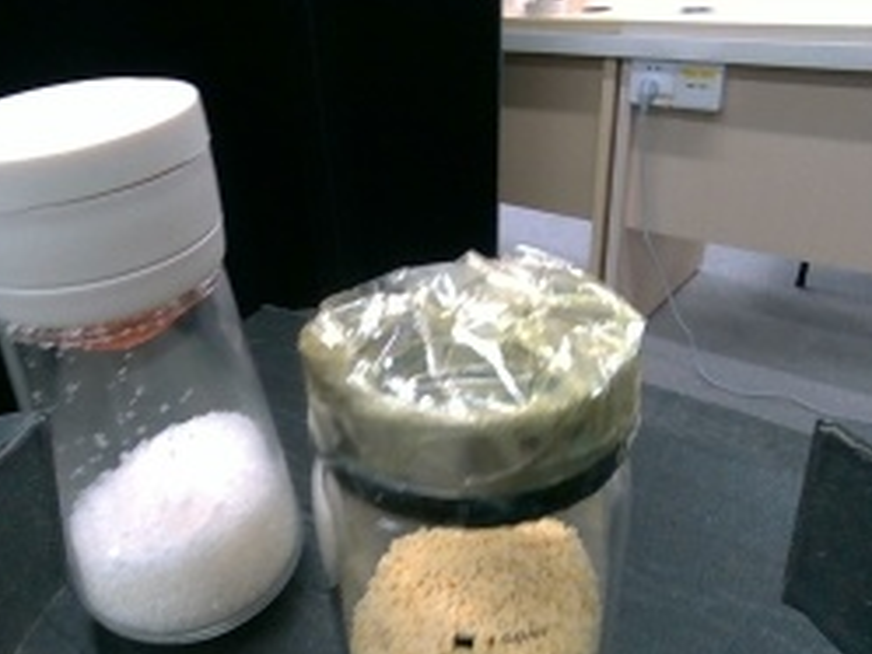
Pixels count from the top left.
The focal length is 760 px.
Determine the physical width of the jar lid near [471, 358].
Somewhere near 5.1 cm.
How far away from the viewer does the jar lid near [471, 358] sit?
It's 11.3 cm away.
